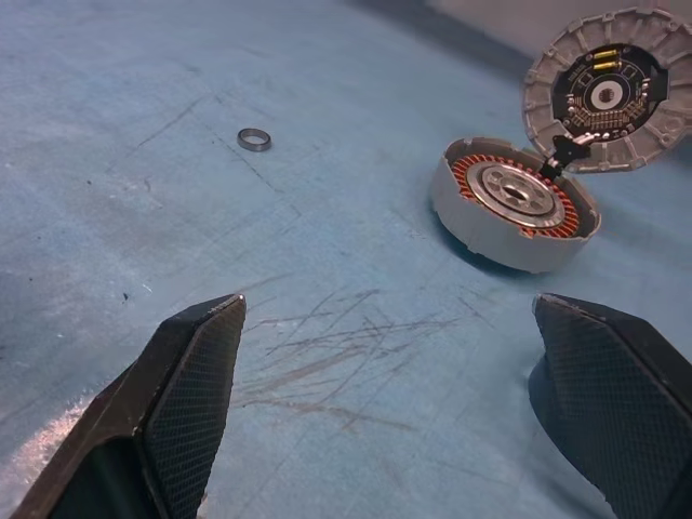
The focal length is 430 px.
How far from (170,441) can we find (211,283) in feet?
0.40

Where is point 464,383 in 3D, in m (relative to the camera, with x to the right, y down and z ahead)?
(0.050, 0.051, 0.178)

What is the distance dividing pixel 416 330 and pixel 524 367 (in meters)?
0.05

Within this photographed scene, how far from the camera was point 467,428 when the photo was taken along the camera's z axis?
0.17 meters

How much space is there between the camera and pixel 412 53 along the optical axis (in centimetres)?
43.3

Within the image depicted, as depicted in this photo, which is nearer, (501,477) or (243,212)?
(501,477)

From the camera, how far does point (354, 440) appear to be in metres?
0.15

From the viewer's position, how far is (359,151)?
281 mm

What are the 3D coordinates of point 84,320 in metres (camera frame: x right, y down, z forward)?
(-0.096, 0.022, 0.157)

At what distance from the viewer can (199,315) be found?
8.4cm

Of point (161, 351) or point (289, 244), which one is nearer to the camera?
point (161, 351)

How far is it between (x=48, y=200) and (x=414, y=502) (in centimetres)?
19.7

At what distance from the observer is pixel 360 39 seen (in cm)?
42.5

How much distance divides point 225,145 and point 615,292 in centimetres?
24.3

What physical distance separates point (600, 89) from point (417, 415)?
22.4 cm

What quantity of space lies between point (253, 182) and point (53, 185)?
95mm

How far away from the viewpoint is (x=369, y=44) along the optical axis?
0.42 metres

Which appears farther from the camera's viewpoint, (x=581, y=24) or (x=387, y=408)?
(x=581, y=24)

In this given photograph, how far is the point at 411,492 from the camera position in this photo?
0.14 meters

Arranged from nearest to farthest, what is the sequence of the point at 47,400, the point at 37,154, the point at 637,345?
the point at 637,345 < the point at 47,400 < the point at 37,154

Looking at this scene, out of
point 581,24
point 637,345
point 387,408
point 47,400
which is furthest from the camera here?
point 581,24

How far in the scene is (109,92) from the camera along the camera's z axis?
259 mm

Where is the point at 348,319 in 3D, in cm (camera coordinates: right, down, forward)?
(0.2, 2.6, 18.7)
